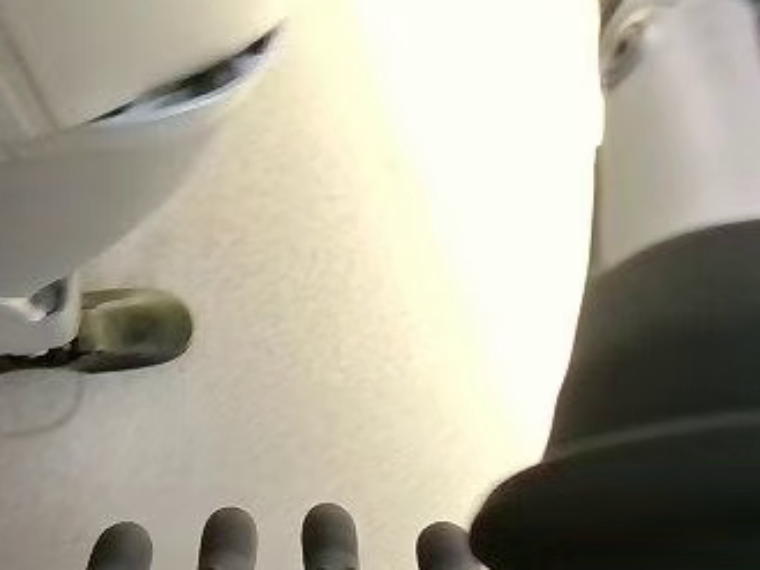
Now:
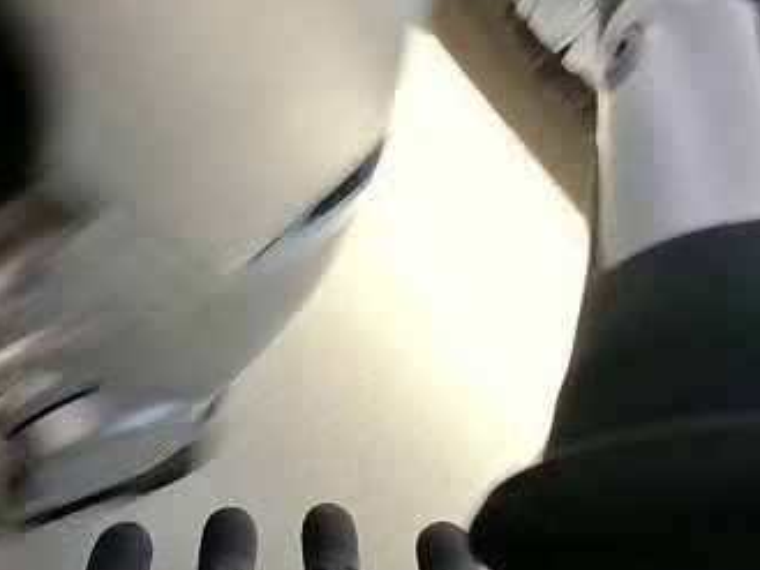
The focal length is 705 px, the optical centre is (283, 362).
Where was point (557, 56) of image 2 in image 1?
hidden
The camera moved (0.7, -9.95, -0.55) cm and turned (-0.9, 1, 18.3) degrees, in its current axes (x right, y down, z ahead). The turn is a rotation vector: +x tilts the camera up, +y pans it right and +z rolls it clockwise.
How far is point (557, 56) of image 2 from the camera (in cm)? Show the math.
Same point in image 1: hidden, so can't triangulate
Depth by eye ~ 47.6 cm
